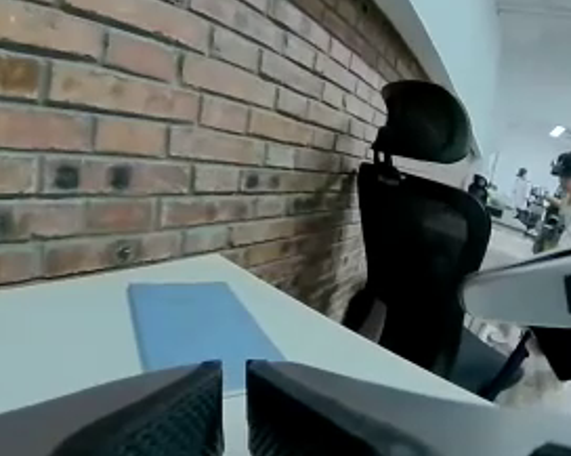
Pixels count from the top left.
Is the spot at (x=502, y=303) in front of the spot at (x=347, y=335), as seen from the camera? Return JSON.
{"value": true}
1 m: is the spot at (x=479, y=257) farther than that from the camera? Return JSON.
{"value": false}
Quick check: how far is the spot at (x=347, y=335) from the spot at (x=252, y=38)? (in m) Return JSON.
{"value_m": 0.524}
Of the spot at (x=276, y=40) and the spot at (x=284, y=372), which sits deeper in the scene? Return JSON.
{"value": "spot at (x=276, y=40)"}
